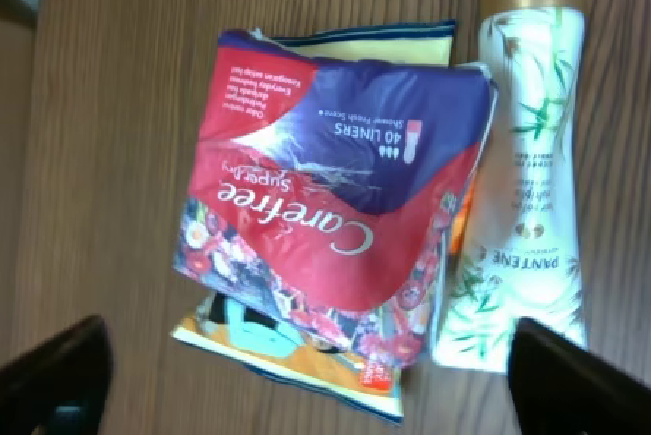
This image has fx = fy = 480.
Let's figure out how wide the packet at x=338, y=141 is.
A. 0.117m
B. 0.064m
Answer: A
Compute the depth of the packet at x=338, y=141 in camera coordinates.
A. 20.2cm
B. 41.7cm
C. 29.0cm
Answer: A
